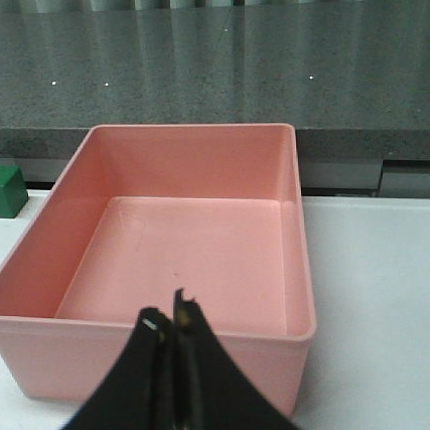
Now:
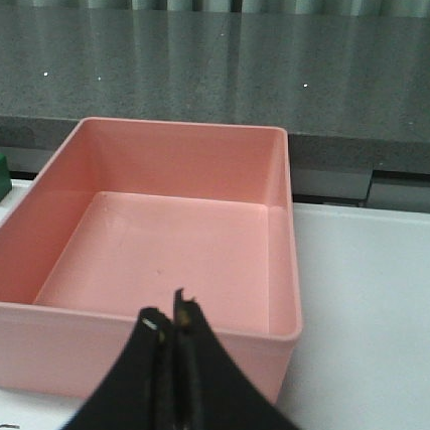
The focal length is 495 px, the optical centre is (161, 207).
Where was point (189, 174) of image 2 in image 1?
[200, 175]
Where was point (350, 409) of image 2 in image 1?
[370, 401]
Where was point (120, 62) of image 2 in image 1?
[126, 66]
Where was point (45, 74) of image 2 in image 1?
[54, 83]
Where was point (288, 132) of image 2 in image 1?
[295, 127]
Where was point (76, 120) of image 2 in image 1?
[86, 128]
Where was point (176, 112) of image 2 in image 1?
[184, 114]
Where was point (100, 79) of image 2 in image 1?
[107, 84]
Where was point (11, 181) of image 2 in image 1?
[28, 192]
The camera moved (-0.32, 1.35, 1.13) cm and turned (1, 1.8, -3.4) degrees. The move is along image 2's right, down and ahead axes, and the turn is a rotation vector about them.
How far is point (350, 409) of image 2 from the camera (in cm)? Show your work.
Match in image 1: (370, 401)
Lens distortion: small
Without the rotation = (370, 401) rotated by (-1, -1.8, 3.4) degrees = (341, 420)
Parallax in y = 420 - 409 = 11 px
Pixels from centre = 420 - 207 = 213 px
Depth = (focal length * move down - pixels from centre * move ahead) / parallax = (495 * 1.35 - 213 * 1.13) / 11 = (668.25 - 240.69) / 11 = 427.56 / 11 = 38.9 cm
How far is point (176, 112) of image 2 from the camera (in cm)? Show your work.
Match in image 1: (184, 114)
Lens distortion: small
Without the rotation = (184, 114) rotated by (-1, -1.8, 3.4) degrees = (174, 124)
Parallax in y = 124 - 112 = 12 px
Pixels from centre = 124 - 207 = -83 px
Depth = (focal length * move down - pixels from centre * move ahead) / parallax = (495 * 1.35 - (-83) * 1.13) / 12 = (668.25 - (-93.79)) / 12 = 762.04 / 12 = 63.5 cm
